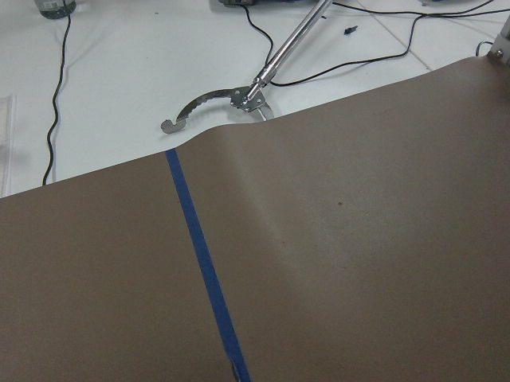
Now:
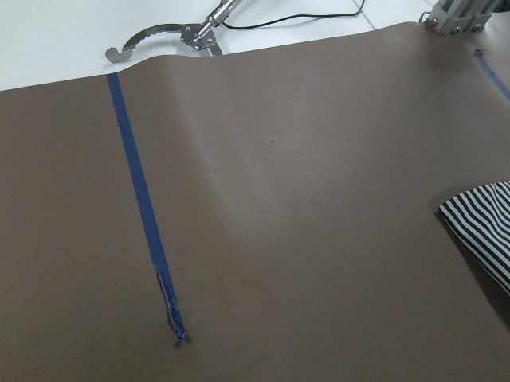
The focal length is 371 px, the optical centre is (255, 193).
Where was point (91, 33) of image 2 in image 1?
[146, 108]
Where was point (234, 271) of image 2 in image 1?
[317, 359]
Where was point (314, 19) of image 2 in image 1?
[361, 65]
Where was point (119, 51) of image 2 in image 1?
[174, 122]
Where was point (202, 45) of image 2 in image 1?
[252, 107]
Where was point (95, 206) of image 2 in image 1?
[162, 292]
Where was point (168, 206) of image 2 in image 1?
[237, 286]
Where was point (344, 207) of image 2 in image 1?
[433, 273]
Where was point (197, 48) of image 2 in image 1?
[247, 110]
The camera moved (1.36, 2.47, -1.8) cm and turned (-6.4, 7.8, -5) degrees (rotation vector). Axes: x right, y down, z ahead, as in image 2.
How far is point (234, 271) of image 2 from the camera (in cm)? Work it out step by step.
Same point in image 1: (317, 359)
Lens distortion: small
Without the rotation = (317, 359) rotated by (6.4, -7.8, 5) degrees = (252, 312)
Parallax in y = 312 - 271 = 41 px
Pixels from centre = 312 - 193 = 119 px
Depth = (focal length × move down - pixels from centre × move ahead) / parallax = (371 × 2.47 - 119 × (-1.8)) / 41 = (916.37 - (-214.2)) / 41 = 1130.57 / 41 = 27.6 cm
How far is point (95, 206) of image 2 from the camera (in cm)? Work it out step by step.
Same point in image 1: (162, 292)
Lens distortion: small
Without the rotation = (162, 292) rotated by (6.4, -7.8, 5) degrees = (102, 241)
Parallax in y = 241 - 206 = 35 px
Pixels from centre = 241 - 193 = 48 px
Depth = (focal length × move down - pixels from centre × move ahead) / parallax = (371 × 2.47 - 48 × (-1.8)) / 35 = (916.37 - (-86.4)) / 35 = 1002.77 / 35 = 28.7 cm
